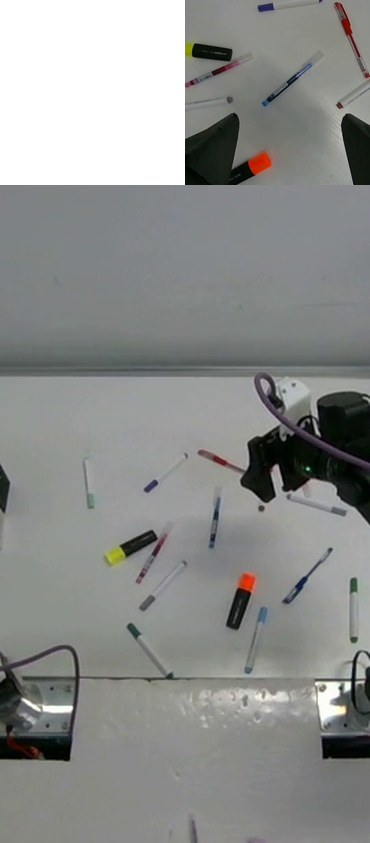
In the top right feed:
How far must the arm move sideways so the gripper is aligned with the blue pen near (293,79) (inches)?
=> 0.1 inches right
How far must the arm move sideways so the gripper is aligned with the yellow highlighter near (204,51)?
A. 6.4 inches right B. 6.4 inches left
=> B. 6.4 inches left
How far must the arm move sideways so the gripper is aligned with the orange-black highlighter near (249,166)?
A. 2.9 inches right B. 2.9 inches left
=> B. 2.9 inches left
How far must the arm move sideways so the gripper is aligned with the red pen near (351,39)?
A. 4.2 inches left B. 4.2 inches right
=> B. 4.2 inches right
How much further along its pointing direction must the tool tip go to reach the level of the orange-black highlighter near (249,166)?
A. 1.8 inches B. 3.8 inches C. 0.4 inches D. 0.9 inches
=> A. 1.8 inches
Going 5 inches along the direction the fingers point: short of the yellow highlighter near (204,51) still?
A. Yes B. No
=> A. Yes
